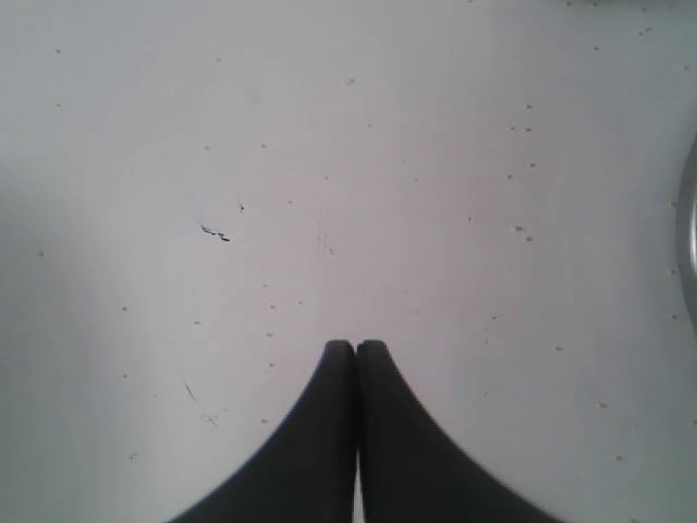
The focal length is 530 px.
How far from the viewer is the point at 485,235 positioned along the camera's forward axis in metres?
0.241

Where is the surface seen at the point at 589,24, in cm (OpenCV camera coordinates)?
(11.4, -10.0, 25.4)

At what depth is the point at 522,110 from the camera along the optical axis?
0.249 meters

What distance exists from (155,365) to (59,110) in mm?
128

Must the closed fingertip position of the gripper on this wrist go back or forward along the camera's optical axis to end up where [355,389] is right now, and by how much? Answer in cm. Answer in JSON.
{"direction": "back", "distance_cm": 2.7}

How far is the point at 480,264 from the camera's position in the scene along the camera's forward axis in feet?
0.784

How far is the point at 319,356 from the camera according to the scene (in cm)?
23.5

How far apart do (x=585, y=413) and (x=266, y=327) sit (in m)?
0.141

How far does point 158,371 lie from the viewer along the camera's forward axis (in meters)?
0.236

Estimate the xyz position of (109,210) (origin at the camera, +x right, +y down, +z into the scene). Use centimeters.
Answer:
(-10.9, -1.2, 24.7)

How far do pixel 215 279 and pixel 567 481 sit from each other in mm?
173

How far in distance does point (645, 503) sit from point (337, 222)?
17.4cm

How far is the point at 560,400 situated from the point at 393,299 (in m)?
0.082

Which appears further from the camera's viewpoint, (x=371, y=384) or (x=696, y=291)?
(x=696, y=291)

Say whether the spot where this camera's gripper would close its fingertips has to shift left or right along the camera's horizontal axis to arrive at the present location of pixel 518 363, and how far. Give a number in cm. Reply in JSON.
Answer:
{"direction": "right", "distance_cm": 7.3}

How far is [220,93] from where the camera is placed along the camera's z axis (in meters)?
0.254

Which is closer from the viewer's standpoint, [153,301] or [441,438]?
[441,438]

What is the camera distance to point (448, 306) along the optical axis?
0.777 feet

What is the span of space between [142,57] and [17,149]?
72 mm

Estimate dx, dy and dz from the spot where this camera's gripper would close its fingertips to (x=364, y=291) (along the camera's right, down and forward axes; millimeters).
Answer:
(6, -8, 119)

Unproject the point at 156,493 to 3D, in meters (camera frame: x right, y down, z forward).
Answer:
(-0.080, 0.108, 0.228)

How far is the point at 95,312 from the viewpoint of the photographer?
24.0 cm

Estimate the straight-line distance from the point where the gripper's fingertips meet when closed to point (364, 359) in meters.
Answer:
0.017

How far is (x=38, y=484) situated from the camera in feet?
0.755

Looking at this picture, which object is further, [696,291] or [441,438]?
[696,291]
